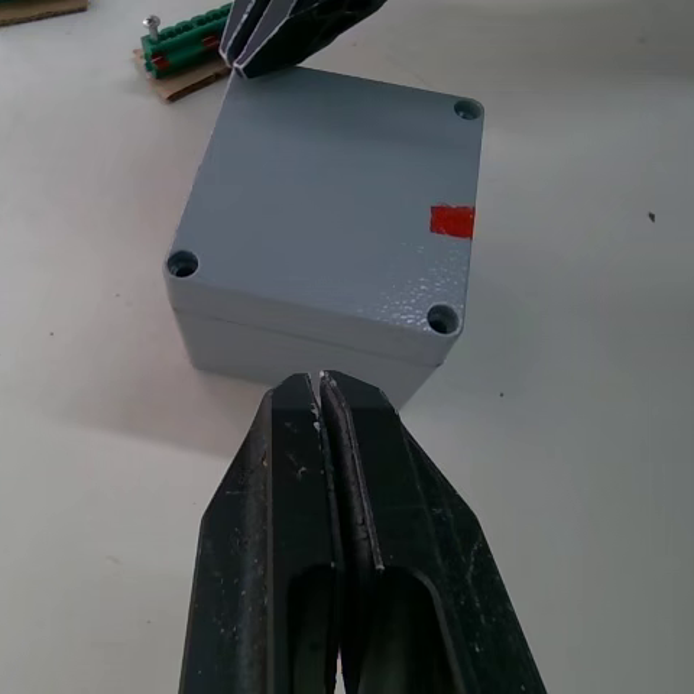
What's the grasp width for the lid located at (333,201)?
~7.0 cm
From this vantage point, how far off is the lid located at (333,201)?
~14.1 cm
